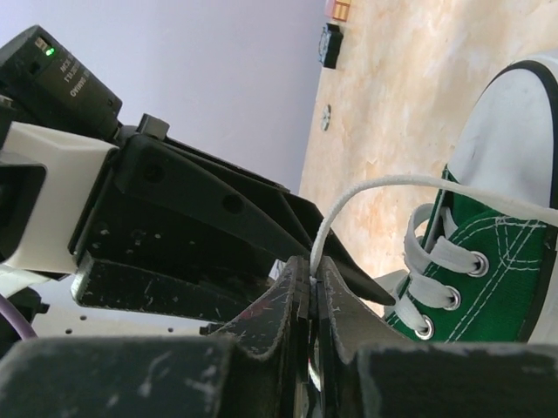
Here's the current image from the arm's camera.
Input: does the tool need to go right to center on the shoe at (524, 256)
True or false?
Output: True
